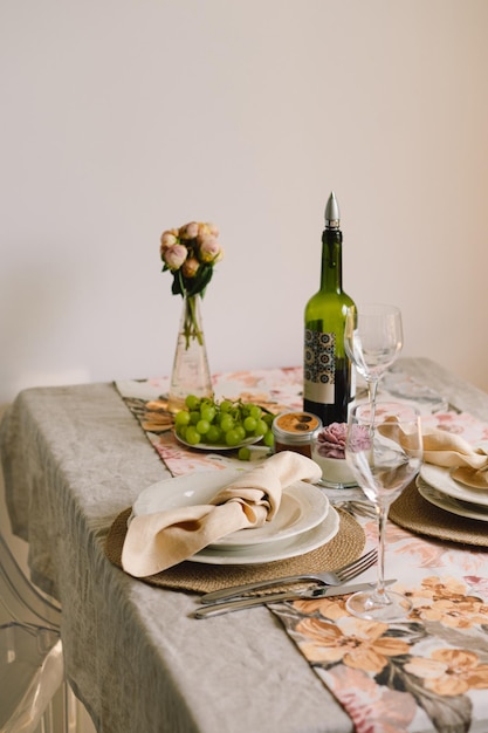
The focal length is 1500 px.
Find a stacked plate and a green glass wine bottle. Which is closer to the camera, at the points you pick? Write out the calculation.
Stacked plate: pixel (251, 543), depth: about 184.9 cm
Green glass wine bottle: pixel (327, 331), depth: about 227.2 cm
Depths: 184.9 < 227.2
Closer to the camera: stacked plate
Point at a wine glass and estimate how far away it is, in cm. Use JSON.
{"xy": [383, 484], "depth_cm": 173.4}
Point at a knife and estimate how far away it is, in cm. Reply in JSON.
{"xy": [283, 597], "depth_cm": 179.6}
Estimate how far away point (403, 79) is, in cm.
285.3
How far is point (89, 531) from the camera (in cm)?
200.5
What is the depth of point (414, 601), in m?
1.811
